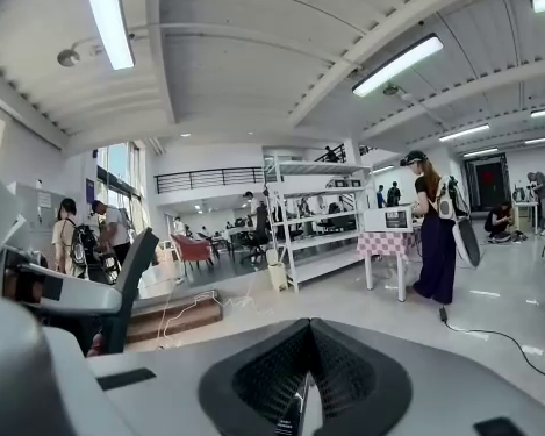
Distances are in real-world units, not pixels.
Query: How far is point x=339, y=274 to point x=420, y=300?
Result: 1.4 m
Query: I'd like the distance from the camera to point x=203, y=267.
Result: 3.8 m
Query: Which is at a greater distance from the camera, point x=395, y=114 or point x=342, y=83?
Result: Point x=395, y=114
